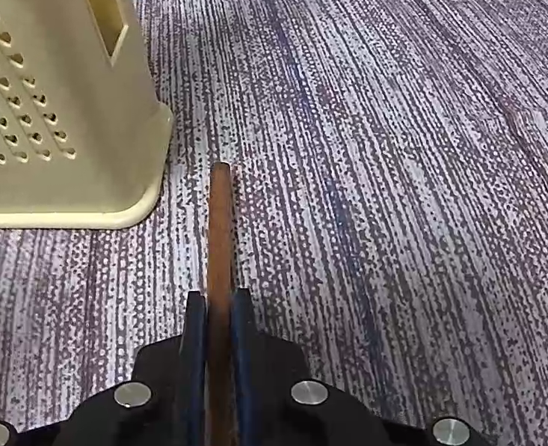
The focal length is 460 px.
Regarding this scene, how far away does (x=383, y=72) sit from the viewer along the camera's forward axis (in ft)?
0.625

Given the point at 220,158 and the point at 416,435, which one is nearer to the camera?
the point at 416,435

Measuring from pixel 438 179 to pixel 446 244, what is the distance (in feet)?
0.085

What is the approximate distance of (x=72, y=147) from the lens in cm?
12.4

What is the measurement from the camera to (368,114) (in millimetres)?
177

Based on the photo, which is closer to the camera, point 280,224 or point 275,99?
point 280,224

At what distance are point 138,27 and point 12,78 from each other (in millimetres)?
57

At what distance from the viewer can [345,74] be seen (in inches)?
7.54

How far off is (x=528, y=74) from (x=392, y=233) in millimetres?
116

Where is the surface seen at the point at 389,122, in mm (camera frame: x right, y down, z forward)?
(46, -39, 174)

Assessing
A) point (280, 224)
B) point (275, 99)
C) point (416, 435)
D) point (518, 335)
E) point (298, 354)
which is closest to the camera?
point (416, 435)

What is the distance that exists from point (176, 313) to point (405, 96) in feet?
0.408

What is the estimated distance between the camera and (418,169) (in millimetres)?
159

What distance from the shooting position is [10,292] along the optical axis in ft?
0.459

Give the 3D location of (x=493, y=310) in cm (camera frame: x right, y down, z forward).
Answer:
(6.7, 2.7, 12.7)

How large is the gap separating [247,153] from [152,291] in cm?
6.3

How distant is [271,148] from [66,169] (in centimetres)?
7.5

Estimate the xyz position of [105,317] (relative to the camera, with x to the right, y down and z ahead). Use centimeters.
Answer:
(-5.2, 3.0, 13.5)

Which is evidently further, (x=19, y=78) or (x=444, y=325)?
(x=444, y=325)

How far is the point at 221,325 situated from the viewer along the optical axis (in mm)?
127

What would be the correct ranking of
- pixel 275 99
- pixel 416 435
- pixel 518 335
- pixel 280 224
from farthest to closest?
pixel 275 99, pixel 280 224, pixel 518 335, pixel 416 435

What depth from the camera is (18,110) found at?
0.109m

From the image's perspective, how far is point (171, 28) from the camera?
22.4cm
